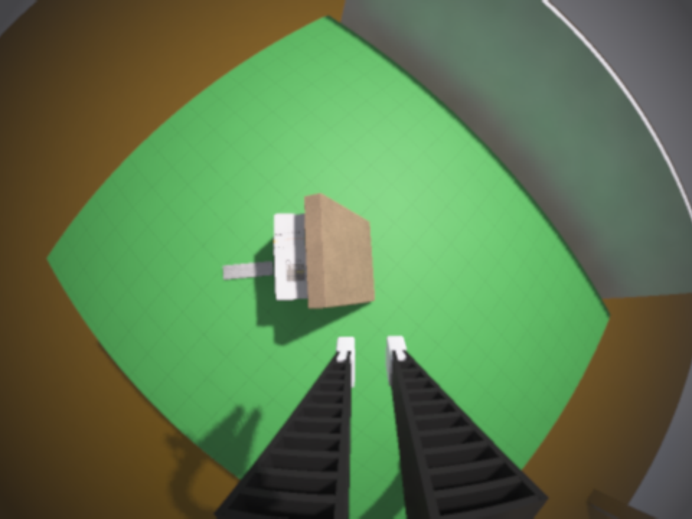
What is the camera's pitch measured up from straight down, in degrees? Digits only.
12
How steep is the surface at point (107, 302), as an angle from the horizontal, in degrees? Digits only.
0
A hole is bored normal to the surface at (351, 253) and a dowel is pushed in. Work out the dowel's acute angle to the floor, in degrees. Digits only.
33
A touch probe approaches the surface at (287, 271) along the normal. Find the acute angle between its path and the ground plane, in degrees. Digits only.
90
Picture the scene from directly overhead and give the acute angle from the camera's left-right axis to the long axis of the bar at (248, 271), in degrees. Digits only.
6
